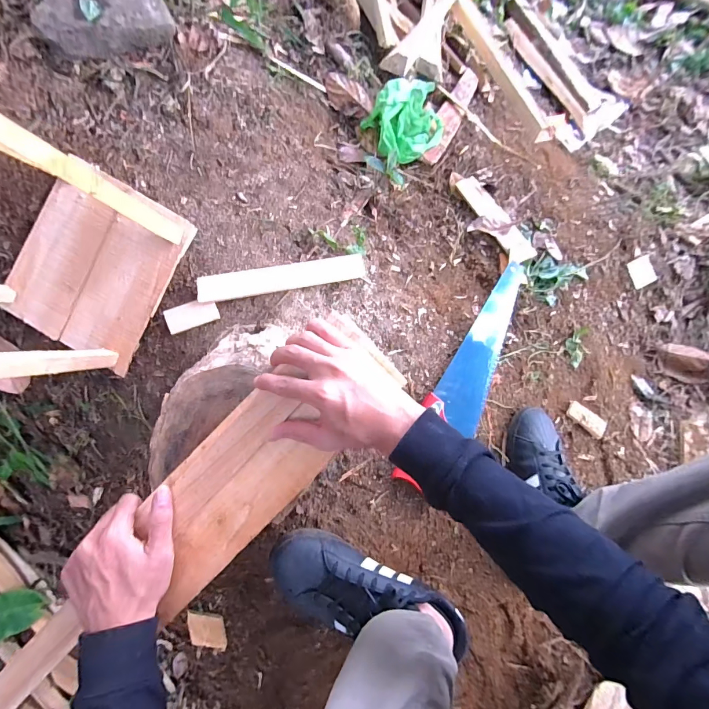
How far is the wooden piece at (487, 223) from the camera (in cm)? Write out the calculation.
Opposite edges: (452, 173), (530, 259)
Physical size: about 23.0 cm
Apparent size = sqrt((530 - 452)^2 + (259 - 173)^2) = 116 px
Focal length: about 380 px
Distance = focal length * physical size / apparent size = 380 * 23.0 / 116 = 75.3 cm
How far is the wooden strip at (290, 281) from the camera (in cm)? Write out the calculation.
Opposite edges: (197, 291), (365, 266)
Physical size: about 25.8 cm
Apparent size = sqrt((365 - 197)^2 + (291 - 266)^2) = 170 px
Distance = focal length * physical size / apparent size = 380 * 25.8 / 170 = 57.7 cm
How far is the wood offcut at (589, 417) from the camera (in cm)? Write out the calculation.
Opposite edges: (568, 405), (604, 433)
Physical size: about 8.3 cm
Apparent size = sqrt((604 - 568)^2 + (433 - 405)^2) = 46 px
Distance = focal length * physical size / apparent size = 380 * 8.3 / 46 = 68.6 cm
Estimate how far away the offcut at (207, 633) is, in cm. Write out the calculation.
Opposite edges: (188, 610), (224, 650)
Physical size: about 8.1 cm
Apparent size = sqrt((224 - 188)^2 + (650 - 610)^2) = 54 px
Distance = focal length * physical size / apparent size = 380 * 8.1 / 54 = 57.0 cm
